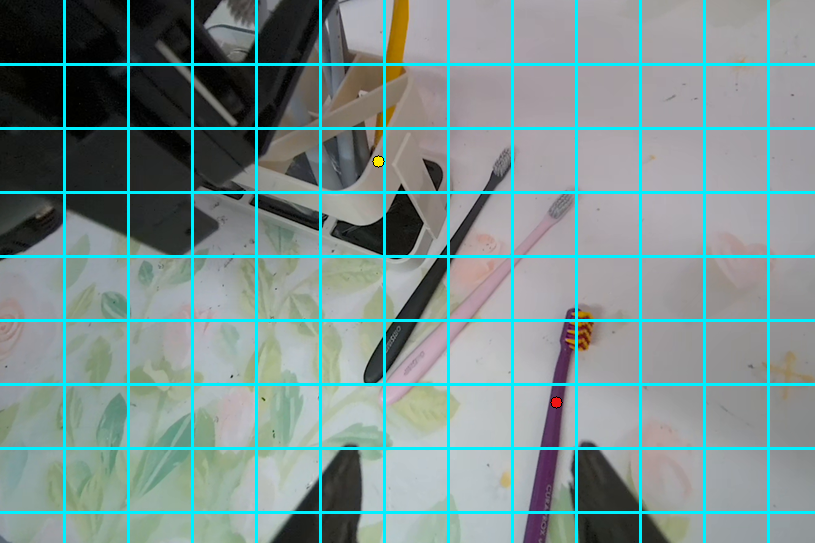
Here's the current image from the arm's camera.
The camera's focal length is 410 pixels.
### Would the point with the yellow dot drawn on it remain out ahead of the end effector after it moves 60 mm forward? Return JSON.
{"answer": true}

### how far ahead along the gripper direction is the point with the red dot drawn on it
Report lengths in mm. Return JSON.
{"answer_mm": 120}

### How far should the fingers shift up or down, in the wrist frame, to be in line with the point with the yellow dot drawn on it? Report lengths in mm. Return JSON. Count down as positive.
{"down_mm": -23}

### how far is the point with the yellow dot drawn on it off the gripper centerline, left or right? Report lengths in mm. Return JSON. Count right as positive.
{"right_mm": -45}

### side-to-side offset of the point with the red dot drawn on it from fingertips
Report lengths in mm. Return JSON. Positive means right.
{"right_mm": 55}

